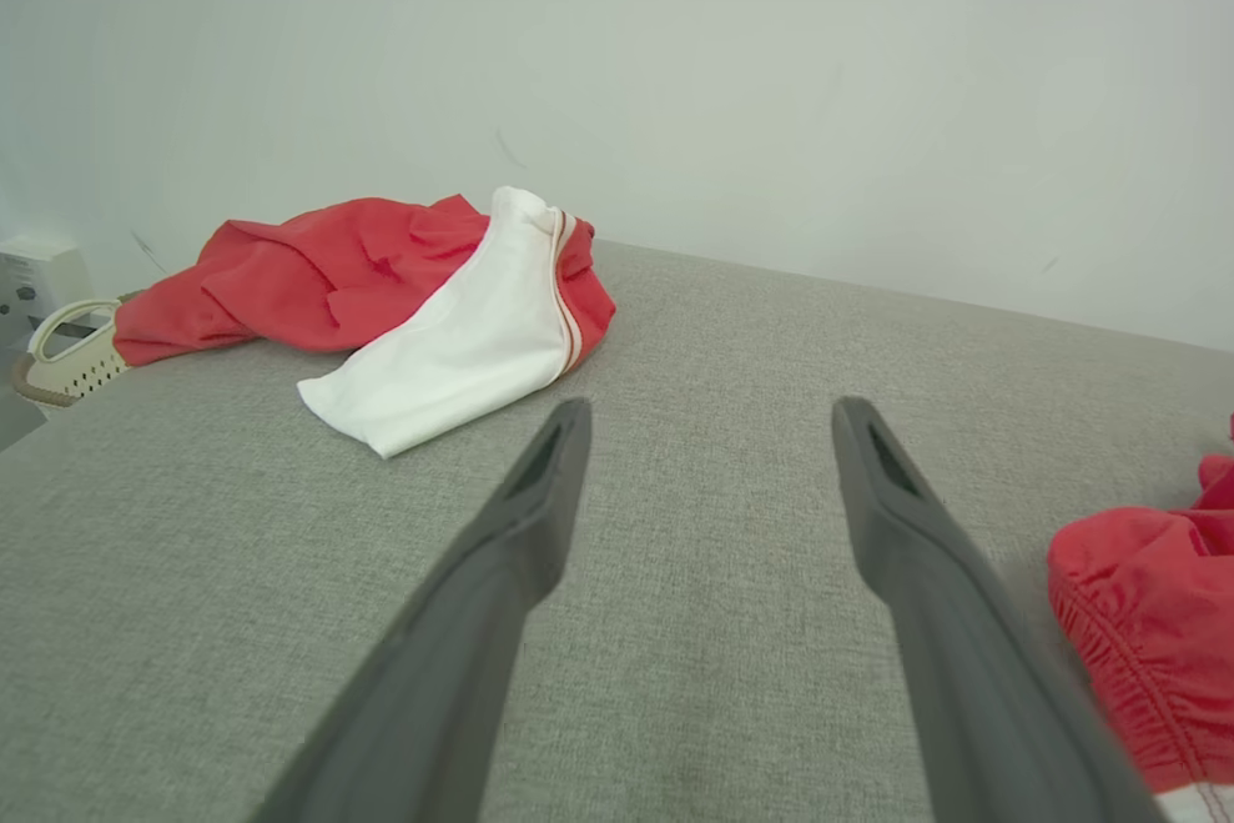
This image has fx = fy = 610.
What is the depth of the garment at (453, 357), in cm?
26.3
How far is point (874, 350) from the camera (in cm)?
34.2
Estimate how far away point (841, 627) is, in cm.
19.2
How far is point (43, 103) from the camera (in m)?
0.612
